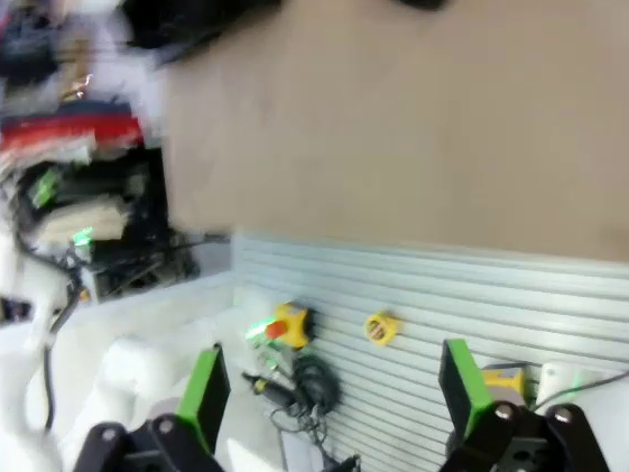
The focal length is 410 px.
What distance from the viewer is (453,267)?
24.34 inches

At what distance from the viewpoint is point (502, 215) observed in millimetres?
412

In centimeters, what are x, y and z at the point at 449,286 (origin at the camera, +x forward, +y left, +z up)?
(63.0, -21.6, -8.1)

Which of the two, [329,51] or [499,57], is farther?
[329,51]

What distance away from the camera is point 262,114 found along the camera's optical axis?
68.1cm

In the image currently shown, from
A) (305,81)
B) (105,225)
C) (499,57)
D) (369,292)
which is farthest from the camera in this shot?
(105,225)

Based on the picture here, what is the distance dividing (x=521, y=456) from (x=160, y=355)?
781mm

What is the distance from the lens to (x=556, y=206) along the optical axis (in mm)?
365

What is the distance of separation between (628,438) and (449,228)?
415mm

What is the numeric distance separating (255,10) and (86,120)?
54.14 inches

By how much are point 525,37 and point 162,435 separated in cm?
44.7

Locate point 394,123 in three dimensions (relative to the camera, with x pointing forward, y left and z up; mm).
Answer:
(495, -100, 141)

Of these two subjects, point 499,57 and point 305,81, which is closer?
point 499,57

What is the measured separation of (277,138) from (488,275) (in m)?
0.401

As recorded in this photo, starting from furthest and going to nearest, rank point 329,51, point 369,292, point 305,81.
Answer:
point 369,292, point 305,81, point 329,51

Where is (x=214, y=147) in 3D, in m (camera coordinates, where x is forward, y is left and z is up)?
(0.810, 0.205, 0.181)

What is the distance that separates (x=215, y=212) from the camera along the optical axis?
0.841m

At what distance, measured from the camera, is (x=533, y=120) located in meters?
0.367

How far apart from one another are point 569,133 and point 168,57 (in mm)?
769

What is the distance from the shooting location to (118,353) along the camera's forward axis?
2.430ft

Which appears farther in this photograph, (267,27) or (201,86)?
(201,86)

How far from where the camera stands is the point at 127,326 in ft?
5.841

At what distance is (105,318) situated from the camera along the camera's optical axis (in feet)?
5.599
